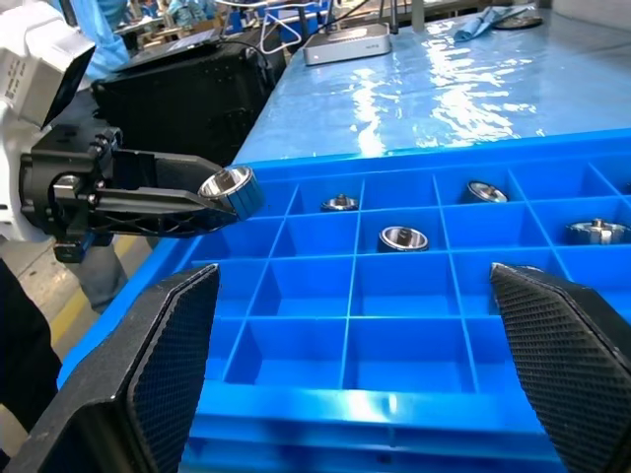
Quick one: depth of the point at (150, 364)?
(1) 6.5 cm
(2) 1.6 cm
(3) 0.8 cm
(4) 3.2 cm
(1) 6.5 cm
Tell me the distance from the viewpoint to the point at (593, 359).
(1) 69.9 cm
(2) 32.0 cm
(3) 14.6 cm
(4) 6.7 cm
(4) 6.7 cm
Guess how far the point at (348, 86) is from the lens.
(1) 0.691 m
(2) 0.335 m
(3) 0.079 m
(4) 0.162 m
(1) 0.691 m
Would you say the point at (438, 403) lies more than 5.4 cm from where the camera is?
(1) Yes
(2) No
(1) Yes
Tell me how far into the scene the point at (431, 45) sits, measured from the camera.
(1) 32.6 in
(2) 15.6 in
(1) 32.6 in
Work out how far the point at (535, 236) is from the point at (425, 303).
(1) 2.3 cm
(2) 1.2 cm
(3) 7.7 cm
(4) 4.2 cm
(3) 7.7 cm
